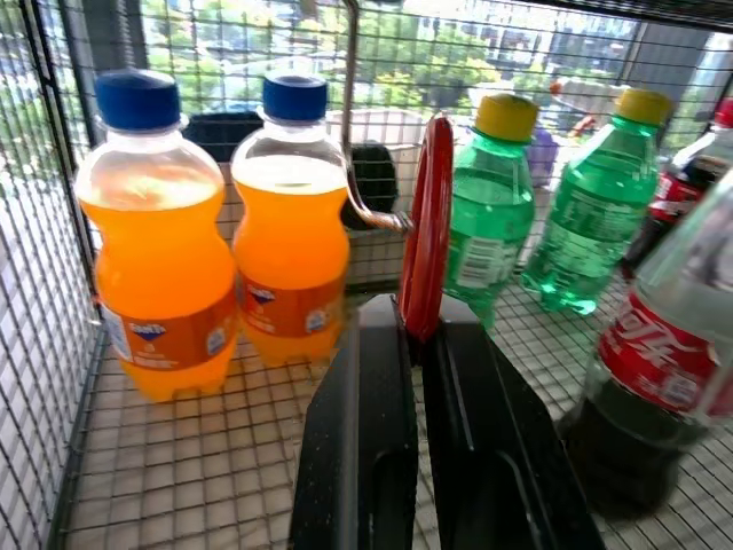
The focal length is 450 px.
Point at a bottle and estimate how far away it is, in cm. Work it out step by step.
Pixel: (609, 180)
Endpoints: (550, 309), (648, 92)
Span in pixels = √((648 − 550)² + (309 − 92)²) = 238 px
True span ≈ 17.7 cm
Distance from the camera = focal length × true span / span in pixels = 450 × 17.7 / 238 = 33.5 cm
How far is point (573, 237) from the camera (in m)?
0.348
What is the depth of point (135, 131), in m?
0.183
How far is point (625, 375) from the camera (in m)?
0.197
